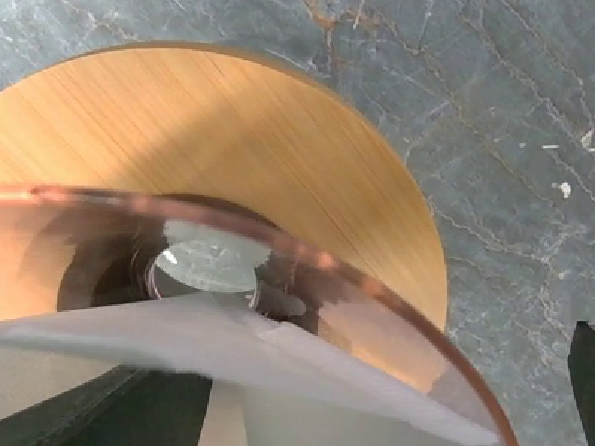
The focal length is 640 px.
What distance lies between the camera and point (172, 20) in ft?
0.88

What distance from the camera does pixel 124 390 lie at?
4.22 inches

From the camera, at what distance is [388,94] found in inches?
10.91

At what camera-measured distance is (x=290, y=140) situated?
0.444 feet

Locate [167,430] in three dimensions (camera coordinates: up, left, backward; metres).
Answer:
(-0.039, 0.024, -0.123)

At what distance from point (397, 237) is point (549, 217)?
18.3 centimetres

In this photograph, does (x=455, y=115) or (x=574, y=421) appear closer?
(x=455, y=115)

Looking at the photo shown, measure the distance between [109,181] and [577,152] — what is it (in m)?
0.22

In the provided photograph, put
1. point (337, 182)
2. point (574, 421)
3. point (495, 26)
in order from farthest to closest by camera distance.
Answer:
point (574, 421)
point (495, 26)
point (337, 182)

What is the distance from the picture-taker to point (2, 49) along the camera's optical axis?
10.83 inches

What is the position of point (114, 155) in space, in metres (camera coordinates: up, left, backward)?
(0.013, 0.036, -0.137)

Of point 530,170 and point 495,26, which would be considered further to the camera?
point 530,170

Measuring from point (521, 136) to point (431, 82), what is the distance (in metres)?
0.05

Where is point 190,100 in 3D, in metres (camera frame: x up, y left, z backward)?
(0.024, 0.020, -0.133)

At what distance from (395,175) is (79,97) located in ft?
0.21

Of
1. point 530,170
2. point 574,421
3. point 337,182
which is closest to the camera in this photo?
point 337,182

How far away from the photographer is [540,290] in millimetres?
312

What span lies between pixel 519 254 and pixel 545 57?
94 millimetres

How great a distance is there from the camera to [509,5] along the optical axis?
0.860 ft

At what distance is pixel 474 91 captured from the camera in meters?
0.28

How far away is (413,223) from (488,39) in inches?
6.20

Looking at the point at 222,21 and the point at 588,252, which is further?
the point at 588,252

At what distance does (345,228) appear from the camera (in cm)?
14.2
